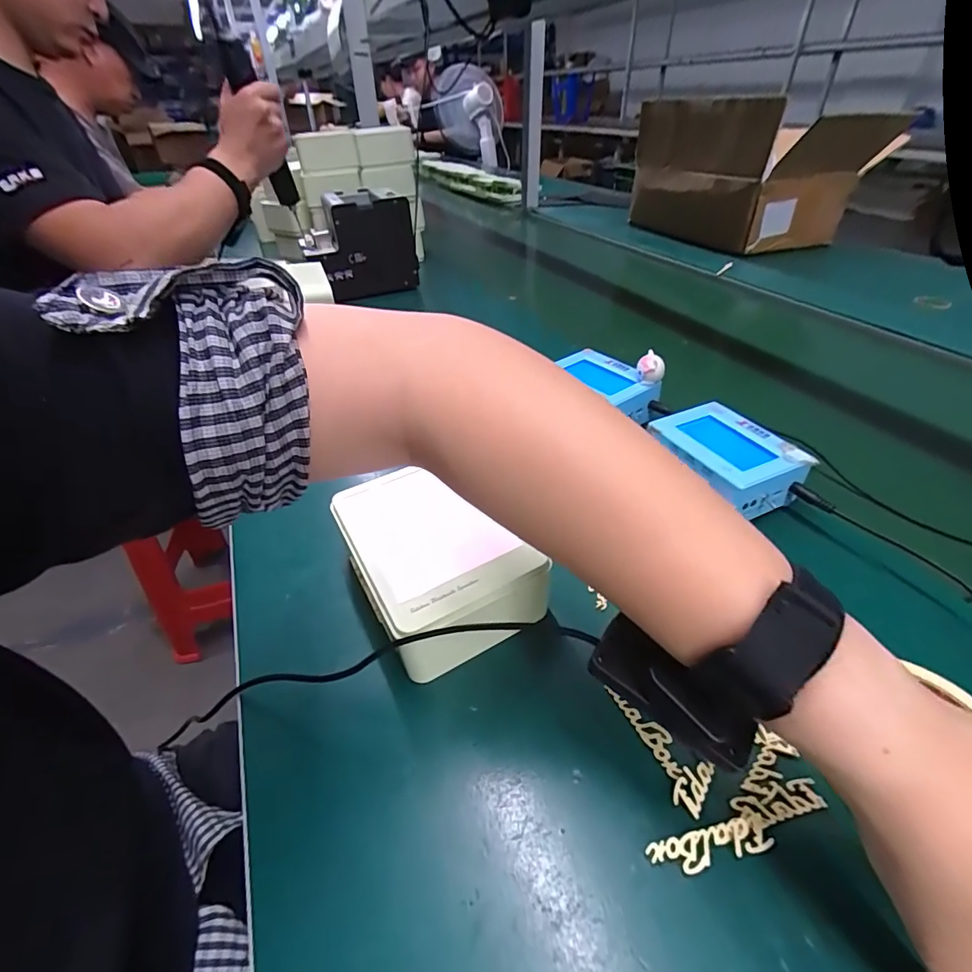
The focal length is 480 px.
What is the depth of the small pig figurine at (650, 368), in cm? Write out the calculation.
Edges: (650, 349), (650, 383)
Actual span: about 3.2 cm
Span in pixels = 383 - 349 = 34 px
Distance from the camera = focal length * actual span / span in pixels = 480 * 3.2 / 34 = 45.2 cm
